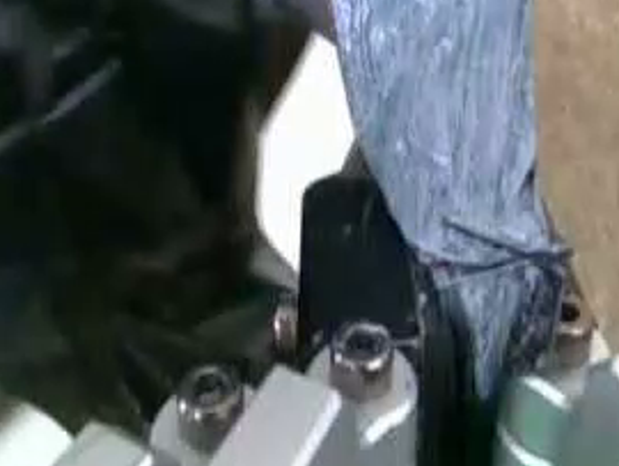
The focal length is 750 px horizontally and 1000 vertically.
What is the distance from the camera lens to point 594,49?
0.402 metres

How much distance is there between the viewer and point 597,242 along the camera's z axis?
0.375 m

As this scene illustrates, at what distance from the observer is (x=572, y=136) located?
39.4 cm

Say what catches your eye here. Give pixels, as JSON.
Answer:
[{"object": "bin", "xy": [303, 150]}]

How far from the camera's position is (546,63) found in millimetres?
410
